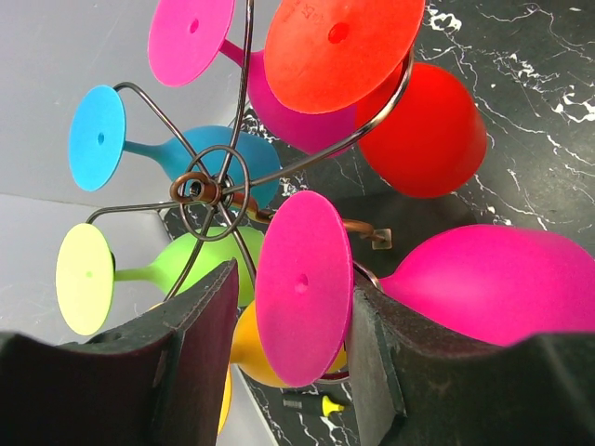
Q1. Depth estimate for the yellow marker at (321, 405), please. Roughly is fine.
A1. Maybe 0.49 m.

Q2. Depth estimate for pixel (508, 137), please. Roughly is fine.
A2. Maybe 0.41 m.

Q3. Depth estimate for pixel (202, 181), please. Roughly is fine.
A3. Maybe 0.20 m.

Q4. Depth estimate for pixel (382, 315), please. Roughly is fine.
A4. Maybe 0.09 m.

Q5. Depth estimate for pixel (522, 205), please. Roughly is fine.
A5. Maybe 0.40 m.

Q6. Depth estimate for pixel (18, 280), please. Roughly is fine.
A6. Maybe 0.48 m.

